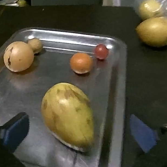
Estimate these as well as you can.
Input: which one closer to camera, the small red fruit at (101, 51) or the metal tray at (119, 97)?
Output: the metal tray
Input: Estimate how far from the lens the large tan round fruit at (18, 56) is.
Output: 29 centimetres
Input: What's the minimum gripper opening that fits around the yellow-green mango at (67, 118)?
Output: 7 centimetres
